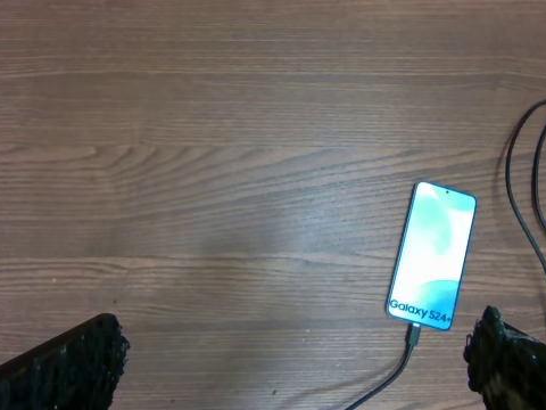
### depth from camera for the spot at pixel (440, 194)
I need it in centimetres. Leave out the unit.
41.3

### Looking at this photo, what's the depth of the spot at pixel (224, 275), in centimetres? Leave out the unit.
40.8

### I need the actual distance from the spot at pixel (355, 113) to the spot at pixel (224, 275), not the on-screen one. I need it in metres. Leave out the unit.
0.241

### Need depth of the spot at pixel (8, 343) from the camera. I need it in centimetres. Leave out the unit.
39.7

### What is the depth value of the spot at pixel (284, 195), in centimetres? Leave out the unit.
42.0

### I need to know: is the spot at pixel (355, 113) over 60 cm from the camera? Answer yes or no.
No.

